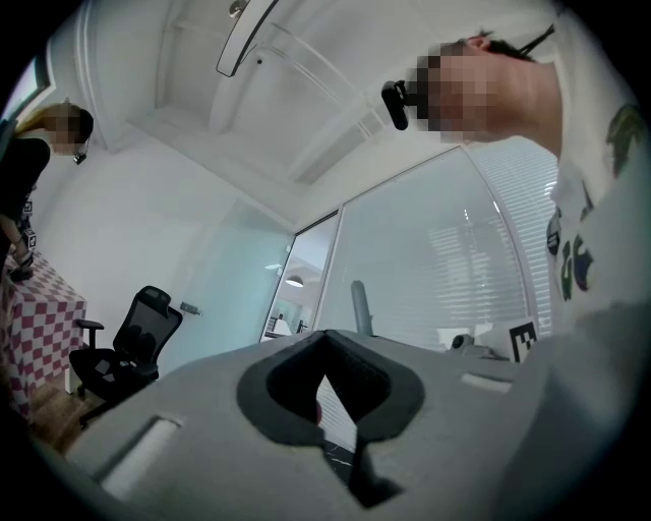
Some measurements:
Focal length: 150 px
Q1. If you measured straight from pixel (239, 185) to pixel (194, 189) with a ruler, what would you get in metres? A rough figure will do. Tell me briefly.
A1. Roughly 0.6 m in a straight line.

Q2. which is nearer, pixel (270, 177) or pixel (239, 185)
Tell me briefly.
A2. Pixel (239, 185) is nearer.

Q3. In this photo, does pixel (335, 149) lie less than 4 m from the point the shot was taken from? Yes or no?
A3. yes

Q4. What's the depth of pixel (438, 145) in this frame in metres? A rough figure will do. Tell me briefly.
A4. 0.8 m from the camera.

